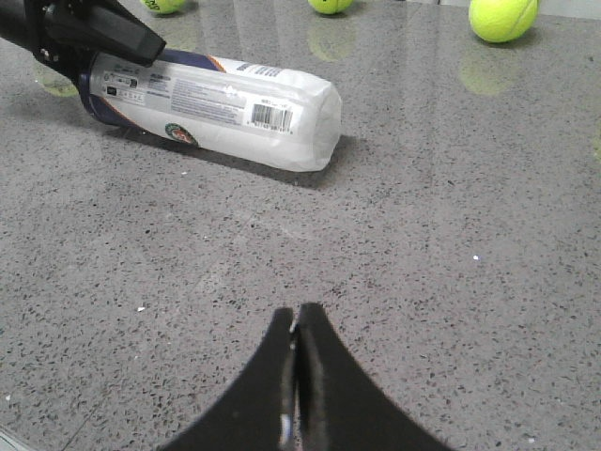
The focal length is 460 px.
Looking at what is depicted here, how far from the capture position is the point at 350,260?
0.980 feet

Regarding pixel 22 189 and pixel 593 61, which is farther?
pixel 593 61

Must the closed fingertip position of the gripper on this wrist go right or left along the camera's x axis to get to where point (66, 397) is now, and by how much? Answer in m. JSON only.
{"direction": "left", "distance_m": 0.124}

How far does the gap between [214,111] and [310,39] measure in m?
0.250

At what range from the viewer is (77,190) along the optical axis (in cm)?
37.0

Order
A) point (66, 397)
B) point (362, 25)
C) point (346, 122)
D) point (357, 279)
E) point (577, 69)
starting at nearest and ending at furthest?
point (66, 397)
point (357, 279)
point (346, 122)
point (577, 69)
point (362, 25)

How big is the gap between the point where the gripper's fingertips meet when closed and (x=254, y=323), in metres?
0.158

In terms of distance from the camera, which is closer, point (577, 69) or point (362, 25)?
point (577, 69)

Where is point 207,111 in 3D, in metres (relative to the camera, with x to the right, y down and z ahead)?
(-0.069, -0.079, 0.353)

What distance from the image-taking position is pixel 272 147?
0.340 m

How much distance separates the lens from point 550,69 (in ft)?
1.509

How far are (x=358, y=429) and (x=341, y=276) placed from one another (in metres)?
0.225

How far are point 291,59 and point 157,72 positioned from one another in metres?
0.194

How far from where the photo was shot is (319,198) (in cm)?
34.3

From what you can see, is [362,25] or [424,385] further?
[362,25]

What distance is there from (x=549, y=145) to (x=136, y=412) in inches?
13.78

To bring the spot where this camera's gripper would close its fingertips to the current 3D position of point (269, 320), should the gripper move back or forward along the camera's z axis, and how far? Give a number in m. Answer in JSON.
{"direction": "forward", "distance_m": 0.153}

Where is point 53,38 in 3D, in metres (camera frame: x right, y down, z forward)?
(-0.181, -0.131, 0.348)

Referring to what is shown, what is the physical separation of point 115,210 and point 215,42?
29.6 cm

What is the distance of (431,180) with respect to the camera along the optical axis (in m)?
0.350

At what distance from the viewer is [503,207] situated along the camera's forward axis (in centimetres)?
32.4

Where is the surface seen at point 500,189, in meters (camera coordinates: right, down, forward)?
(0.147, -0.018, 0.338)

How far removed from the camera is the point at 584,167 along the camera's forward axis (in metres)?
0.349

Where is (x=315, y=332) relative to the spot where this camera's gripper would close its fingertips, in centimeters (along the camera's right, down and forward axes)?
(0.1, -0.7, -1.9)

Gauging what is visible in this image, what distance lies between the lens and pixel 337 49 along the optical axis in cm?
52.5

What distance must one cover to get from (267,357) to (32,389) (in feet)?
0.723

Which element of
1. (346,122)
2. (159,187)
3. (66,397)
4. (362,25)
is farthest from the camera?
(362,25)
